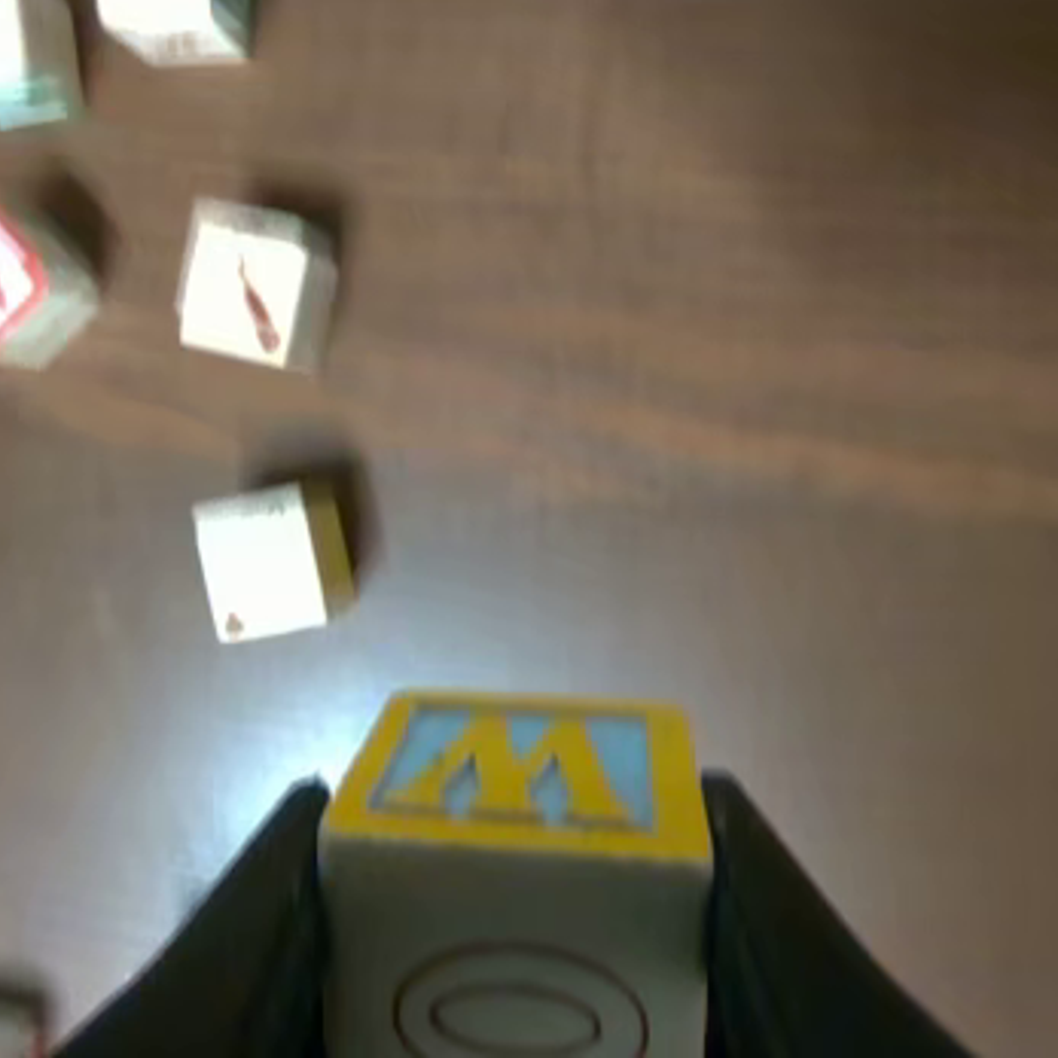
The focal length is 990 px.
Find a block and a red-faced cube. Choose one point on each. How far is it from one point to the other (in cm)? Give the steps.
Block: at (516, 827), depth ~ 7.9 cm
Red-faced cube: at (7, 291), depth ~ 26.3 cm
Offset in the image plane ~ 15.6 cm
Depth offset = 26.3 - 7.9 = 18.4 cm
Distance = sqrt(offset in the image plane**2 + depth offset**2) = sqrt(15.6**2 + 18.4**2) = 24.1 cm
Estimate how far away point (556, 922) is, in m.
0.078
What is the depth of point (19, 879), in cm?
30.9
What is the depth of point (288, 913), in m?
0.069
